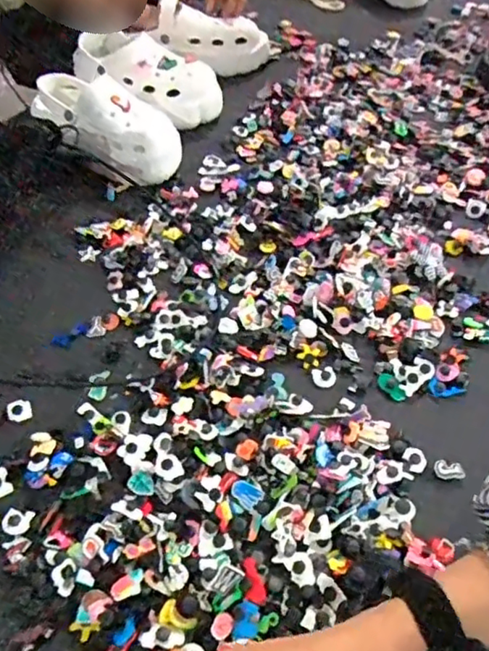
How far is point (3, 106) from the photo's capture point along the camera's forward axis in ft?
7.803

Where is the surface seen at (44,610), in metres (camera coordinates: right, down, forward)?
(-0.167, 0.238, 0.481)

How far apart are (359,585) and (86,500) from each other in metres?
0.259

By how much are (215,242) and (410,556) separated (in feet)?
1.478

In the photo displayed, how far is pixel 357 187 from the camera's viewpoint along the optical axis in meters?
0.808

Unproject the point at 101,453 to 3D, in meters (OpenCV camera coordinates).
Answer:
(-0.140, 0.126, 0.568)

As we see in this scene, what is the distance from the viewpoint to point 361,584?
476 mm

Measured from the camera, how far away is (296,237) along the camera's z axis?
2.468 feet

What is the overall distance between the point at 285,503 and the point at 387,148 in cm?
57.9

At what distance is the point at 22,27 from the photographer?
2.216 metres

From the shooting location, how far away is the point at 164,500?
53.6cm

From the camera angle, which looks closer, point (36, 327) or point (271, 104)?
point (36, 327)

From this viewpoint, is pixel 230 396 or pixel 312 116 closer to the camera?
pixel 230 396

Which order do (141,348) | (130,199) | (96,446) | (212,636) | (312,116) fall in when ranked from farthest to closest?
(312,116) > (130,199) > (141,348) > (96,446) > (212,636)

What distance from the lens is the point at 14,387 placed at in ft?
2.075

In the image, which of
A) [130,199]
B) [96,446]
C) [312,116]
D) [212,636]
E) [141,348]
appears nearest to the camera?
[212,636]

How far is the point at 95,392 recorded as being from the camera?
62.3cm

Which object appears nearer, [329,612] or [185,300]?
[329,612]

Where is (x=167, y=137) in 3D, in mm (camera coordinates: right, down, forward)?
(-109, -269, 832)

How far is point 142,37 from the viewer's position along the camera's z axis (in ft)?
2.989

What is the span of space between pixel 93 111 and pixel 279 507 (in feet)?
1.955

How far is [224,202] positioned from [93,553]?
1.619 feet

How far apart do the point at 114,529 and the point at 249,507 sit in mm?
122
